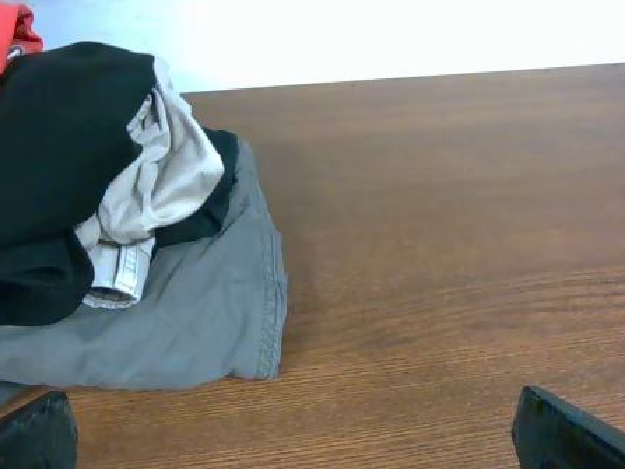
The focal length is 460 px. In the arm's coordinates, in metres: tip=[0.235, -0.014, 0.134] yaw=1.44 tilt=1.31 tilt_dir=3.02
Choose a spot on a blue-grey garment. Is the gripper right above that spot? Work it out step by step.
Blue-grey garment: pixel (199, 335)
Where the gripper would land: below the image
Error right in the image ≈ -0.054 m
Error up in the image ≈ 0.105 m
Image right, in the arm's axes = (cos(yaw), sin(yaw)) = (cos(1.44), sin(1.44)) = (0.130, 0.991)
Image up, in the arm's axes = (-sin(yaw), cos(yaw)) = (-0.991, 0.130)
Move = error right · image right + error up · image up = -0.054 · (0.130, 0.991) + 0.105 · (-0.991, 0.130) = (-0.111, -0.040) m
Target = tip + move = (0.235, -0.014) + (-0.111, -0.040) = (0.124, -0.054) m
Length of the move = √((-0.111)² + (-0.040)²) = 0.118 m
Lined up (within 0.02 m)? 0.118 ≥ 0.02, so no
